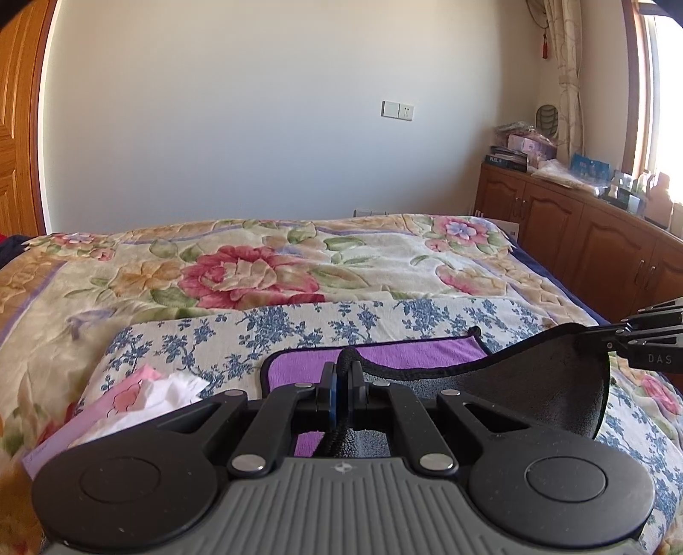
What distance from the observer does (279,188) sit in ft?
4.93

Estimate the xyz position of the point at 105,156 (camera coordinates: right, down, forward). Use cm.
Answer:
(-120.5, -70.3, 114.5)

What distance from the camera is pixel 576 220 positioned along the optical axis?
1.10 meters

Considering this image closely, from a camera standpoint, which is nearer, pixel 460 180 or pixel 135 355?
pixel 135 355

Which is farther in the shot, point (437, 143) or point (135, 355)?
point (437, 143)

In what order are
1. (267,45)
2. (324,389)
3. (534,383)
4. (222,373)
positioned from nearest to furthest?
(324,389) < (534,383) < (222,373) < (267,45)

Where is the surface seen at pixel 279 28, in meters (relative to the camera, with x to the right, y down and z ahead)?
(-0.313, -1.285, 1.100)

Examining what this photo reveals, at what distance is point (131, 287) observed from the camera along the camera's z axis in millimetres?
503

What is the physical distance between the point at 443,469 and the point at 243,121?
1.59 m

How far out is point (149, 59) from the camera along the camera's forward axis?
983 millimetres

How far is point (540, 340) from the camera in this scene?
23.1cm

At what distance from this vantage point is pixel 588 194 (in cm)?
102.7

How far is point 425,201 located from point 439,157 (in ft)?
0.89

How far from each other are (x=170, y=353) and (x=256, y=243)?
16.48 inches

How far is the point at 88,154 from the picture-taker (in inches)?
43.43

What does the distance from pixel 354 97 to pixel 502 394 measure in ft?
5.17

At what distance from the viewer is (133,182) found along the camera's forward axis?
1.26 meters
